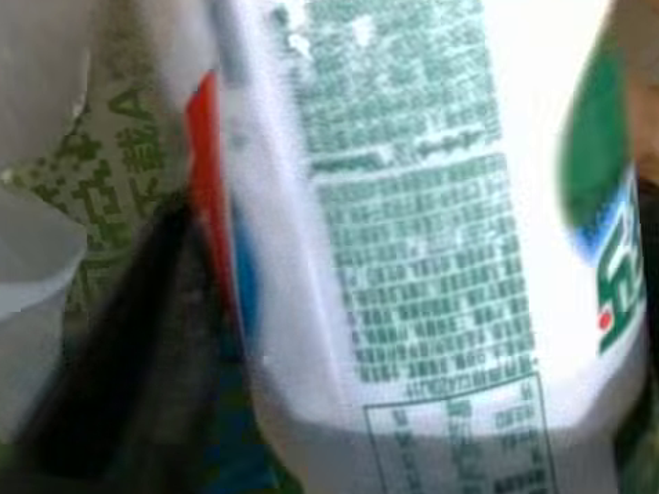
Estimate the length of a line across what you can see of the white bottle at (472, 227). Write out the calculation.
Physical size ≈ 4.1 cm
Endpoints: (220, 251), (634, 213)
Apparent size = √((634 − 220)² + (251 − 213)²) = 416 px
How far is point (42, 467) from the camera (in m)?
0.07
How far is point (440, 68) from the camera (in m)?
0.07
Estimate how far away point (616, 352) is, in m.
0.09
